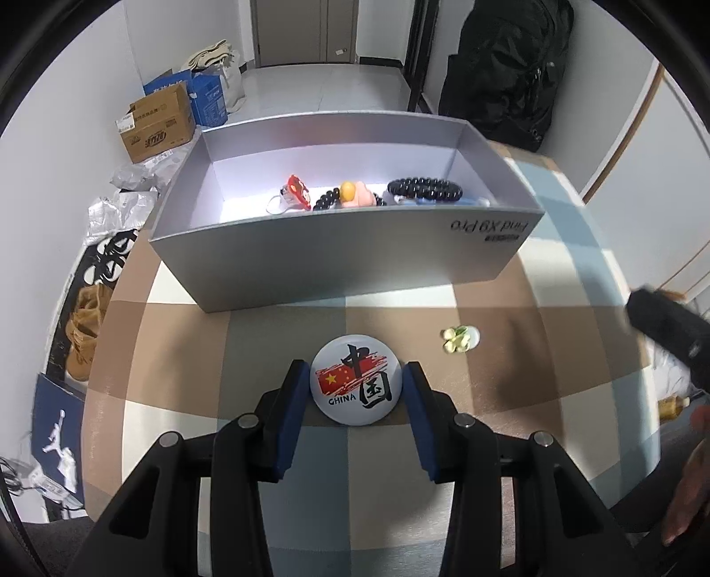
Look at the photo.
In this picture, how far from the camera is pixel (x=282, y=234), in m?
Roughly 0.098 m.
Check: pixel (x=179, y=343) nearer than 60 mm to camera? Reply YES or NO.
NO.
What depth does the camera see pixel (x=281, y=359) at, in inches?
Its depth is about 5.1 in.
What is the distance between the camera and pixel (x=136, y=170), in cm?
It's about 66.3 cm away.
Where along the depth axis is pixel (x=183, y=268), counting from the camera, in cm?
Somewhere near 10.2 cm.
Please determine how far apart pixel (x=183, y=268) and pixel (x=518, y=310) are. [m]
About 0.186 m apart.
